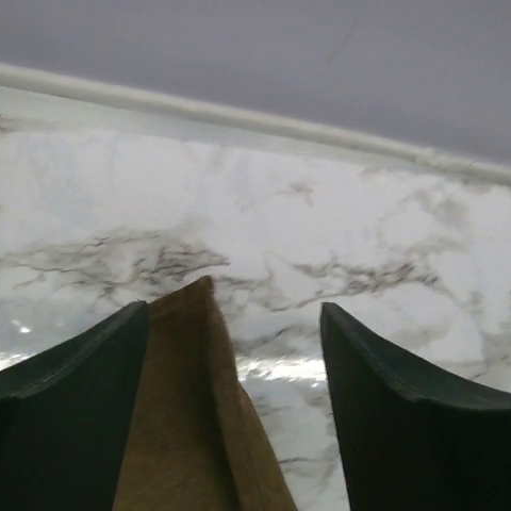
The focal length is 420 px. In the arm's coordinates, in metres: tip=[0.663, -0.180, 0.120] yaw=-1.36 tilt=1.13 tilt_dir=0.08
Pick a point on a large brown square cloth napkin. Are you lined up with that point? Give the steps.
Large brown square cloth napkin: pixel (199, 452)
Going straight down, the gripper lands at: (197, 330)
Error right in the picture ≈ 0.002 m
Error up in the picture ≈ -0.063 m
Picture right, in the arm's axes = (cos(yaw), sin(yaw)) = (cos(-1.36), sin(-1.36)) = (0.209, -0.978)
Picture up, in the arm's axes = (-sin(yaw), cos(yaw)) = (0.978, 0.209)
Move = error right · picture right + error up · picture up = 0.002 · (0.209, -0.978) + (-0.063) · (0.978, 0.209) = (-0.061, -0.015) m
New position = tip + move = (0.663, -0.180) + (-0.061, -0.015) = (0.602, -0.195) m
Distance to move = √((-0.061)² + (-0.015)²) = 0.063 m
Lined up (within 0.02 m)? 0.063 ≥ 0.02, so no
